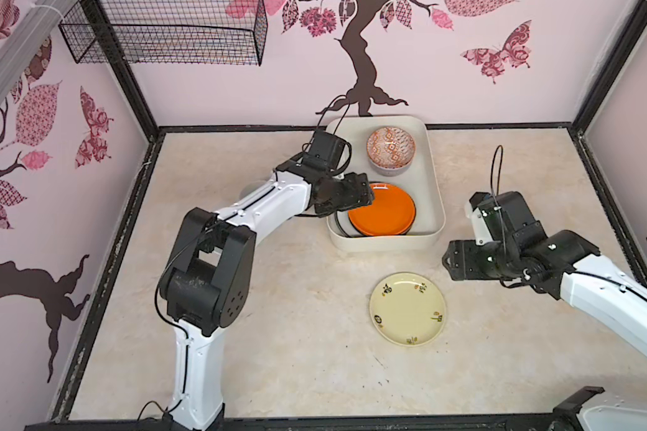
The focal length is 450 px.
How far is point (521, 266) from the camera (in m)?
0.60
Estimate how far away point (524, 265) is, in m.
0.60
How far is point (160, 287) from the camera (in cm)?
55.2
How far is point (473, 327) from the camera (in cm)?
89.1
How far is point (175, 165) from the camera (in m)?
1.15
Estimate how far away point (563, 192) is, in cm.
110.3
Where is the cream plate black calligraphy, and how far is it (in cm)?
(407, 307), 90.4 cm
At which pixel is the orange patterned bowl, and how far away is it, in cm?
(390, 150), 112.8 cm
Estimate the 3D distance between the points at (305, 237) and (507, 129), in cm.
62.5
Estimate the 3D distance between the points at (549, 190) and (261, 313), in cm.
73.8
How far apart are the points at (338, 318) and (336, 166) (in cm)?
31.7
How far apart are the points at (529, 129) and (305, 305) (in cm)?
77.4
